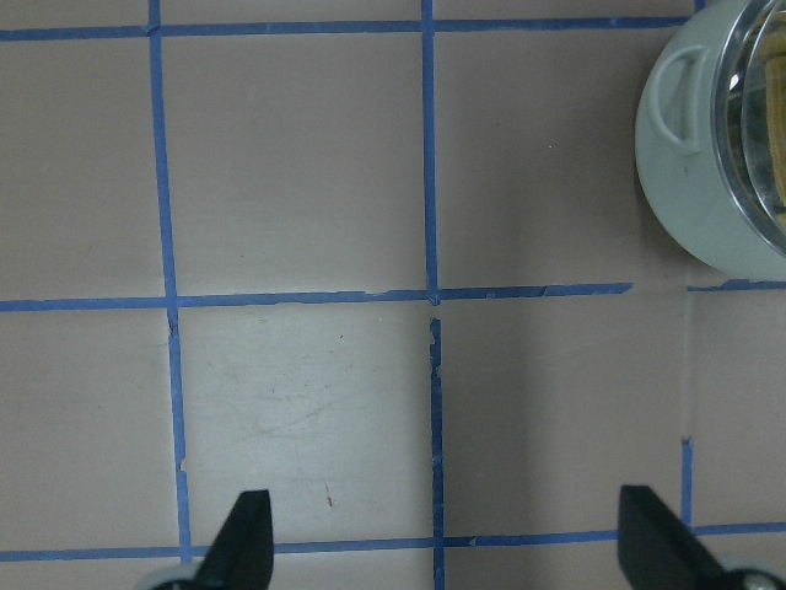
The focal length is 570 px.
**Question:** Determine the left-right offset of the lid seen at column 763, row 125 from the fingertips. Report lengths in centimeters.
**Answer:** right by 23.2 cm

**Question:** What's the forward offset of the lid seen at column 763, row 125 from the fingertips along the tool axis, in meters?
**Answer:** approximately 0.232 m

